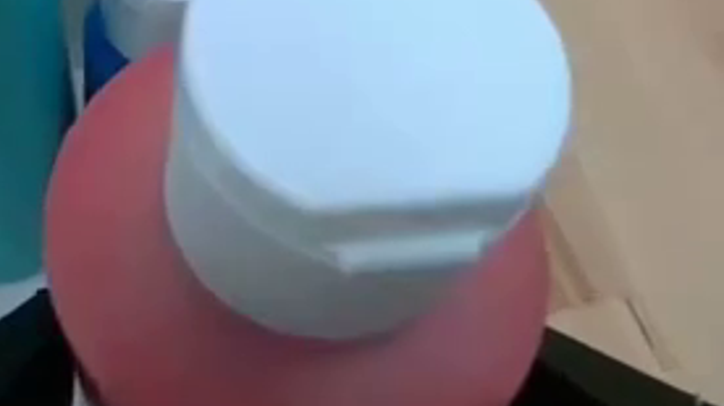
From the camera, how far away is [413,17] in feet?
0.185

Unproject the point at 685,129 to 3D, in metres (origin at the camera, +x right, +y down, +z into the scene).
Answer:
(0.095, -0.022, 0.280)

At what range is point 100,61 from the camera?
154 millimetres

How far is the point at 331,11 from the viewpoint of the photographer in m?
0.055

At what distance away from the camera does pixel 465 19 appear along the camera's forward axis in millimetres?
57

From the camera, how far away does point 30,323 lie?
0.089 meters

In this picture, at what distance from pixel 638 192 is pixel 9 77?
0.188 meters

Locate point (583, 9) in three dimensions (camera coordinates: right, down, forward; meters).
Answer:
(0.069, -0.063, 0.294)

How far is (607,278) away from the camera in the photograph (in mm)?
251

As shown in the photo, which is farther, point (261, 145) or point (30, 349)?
point (30, 349)

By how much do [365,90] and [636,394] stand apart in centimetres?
4.5

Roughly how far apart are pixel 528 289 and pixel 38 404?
0.048 meters

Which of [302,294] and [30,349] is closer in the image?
[302,294]

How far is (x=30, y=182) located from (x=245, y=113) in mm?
138

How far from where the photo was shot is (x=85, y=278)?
0.070m

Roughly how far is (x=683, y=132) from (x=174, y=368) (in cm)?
24.0

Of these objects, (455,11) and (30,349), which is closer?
(455,11)

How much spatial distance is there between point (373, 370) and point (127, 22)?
0.316 ft

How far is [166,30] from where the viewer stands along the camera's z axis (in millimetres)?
143

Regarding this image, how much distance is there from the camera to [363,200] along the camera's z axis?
0.167ft

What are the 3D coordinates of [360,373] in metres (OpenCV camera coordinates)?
(0.000, 0.014, 0.070)
